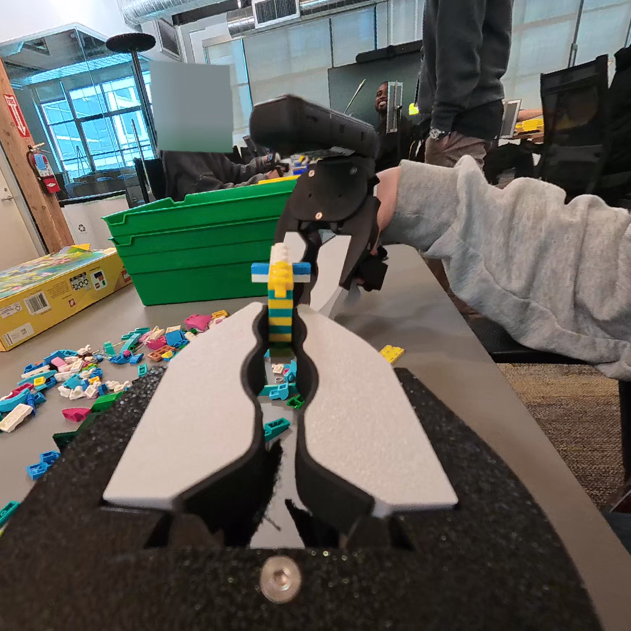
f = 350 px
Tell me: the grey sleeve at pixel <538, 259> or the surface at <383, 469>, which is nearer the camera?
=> the surface at <383, 469>
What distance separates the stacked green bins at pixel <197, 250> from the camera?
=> 17.4 in
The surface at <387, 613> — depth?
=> 1.8 in
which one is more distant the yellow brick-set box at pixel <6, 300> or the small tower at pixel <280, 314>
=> the yellow brick-set box
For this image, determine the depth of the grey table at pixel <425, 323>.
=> 14.3 in
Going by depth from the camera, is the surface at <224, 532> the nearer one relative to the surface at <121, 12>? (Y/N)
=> Y
